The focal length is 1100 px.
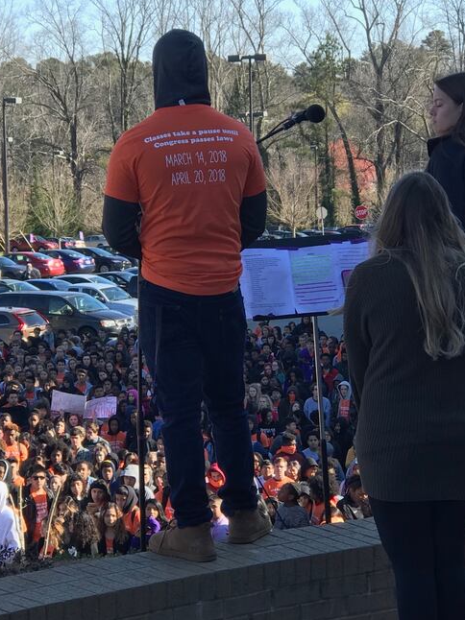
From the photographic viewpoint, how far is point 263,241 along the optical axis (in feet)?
16.5

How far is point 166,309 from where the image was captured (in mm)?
4054

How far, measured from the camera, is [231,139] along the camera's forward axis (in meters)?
4.05

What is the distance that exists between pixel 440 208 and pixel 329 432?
979 cm

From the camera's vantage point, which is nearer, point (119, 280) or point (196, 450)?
point (196, 450)

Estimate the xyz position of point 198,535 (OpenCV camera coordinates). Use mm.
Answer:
(-129, 854, 4150)

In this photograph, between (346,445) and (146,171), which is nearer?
(146,171)

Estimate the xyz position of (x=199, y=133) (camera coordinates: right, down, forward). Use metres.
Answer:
(-0.12, -0.64, 4.00)

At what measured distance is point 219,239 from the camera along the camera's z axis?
161 inches

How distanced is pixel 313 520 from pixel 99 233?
214 feet

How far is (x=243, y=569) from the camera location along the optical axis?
4056 millimetres

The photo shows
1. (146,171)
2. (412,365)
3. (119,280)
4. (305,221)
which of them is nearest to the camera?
(412,365)

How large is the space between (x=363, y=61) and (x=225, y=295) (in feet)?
191

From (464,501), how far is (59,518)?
6056 mm

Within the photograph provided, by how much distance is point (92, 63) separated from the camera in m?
77.2

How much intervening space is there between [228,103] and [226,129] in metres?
64.9

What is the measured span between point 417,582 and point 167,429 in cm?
124

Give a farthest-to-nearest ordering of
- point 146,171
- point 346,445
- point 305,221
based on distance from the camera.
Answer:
point 305,221 > point 346,445 > point 146,171

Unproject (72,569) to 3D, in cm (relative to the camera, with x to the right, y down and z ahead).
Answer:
(-58, 95, 399)

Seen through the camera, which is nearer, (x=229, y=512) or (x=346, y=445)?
(x=229, y=512)

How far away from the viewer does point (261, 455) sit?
1120cm

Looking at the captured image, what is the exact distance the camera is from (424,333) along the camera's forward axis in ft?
10.6

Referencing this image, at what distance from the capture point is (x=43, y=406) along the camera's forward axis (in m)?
15.4
